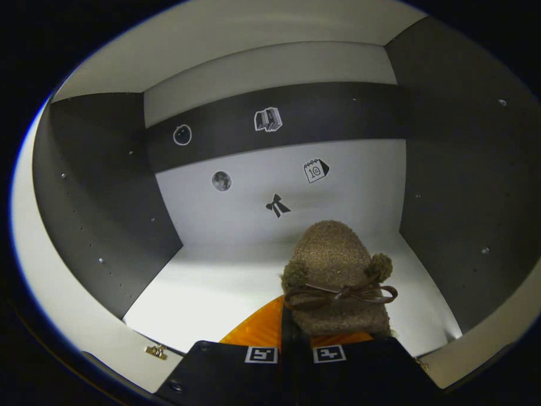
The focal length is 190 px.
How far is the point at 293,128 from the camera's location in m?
0.287

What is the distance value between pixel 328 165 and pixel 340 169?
22 mm

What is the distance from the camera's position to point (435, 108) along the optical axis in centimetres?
13.9

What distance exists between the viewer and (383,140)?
263 mm

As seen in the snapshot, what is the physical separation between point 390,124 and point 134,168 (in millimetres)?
476

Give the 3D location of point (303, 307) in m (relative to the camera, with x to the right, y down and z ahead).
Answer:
(0.019, 0.074, 0.101)

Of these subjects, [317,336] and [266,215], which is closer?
[317,336]

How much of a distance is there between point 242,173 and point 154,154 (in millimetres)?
206

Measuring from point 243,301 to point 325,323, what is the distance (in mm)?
190

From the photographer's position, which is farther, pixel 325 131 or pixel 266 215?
pixel 266 215

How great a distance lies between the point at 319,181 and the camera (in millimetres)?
317

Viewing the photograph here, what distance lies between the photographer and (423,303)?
6.01 inches

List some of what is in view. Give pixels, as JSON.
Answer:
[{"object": "brown fuzzy shoe", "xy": [335, 278]}]

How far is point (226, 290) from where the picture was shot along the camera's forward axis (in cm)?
26.8

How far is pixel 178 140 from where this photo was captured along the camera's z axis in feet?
1.056

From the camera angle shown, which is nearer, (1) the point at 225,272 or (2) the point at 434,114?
(2) the point at 434,114

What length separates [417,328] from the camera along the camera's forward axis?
124 millimetres

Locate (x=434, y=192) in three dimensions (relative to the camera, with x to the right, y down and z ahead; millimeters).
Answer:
(221, -20, 187)
